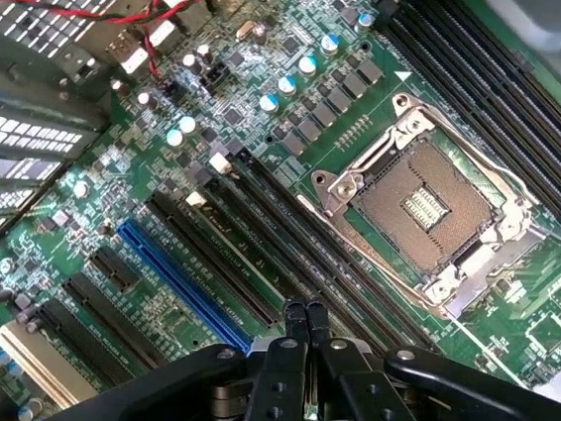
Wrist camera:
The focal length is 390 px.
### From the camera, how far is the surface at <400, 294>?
20.1 cm

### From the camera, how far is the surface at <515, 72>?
18.8 cm

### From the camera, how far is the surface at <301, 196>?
19.8 cm

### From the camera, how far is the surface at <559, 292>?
19.9 cm

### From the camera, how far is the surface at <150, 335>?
20.7 cm

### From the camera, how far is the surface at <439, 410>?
9.4 cm

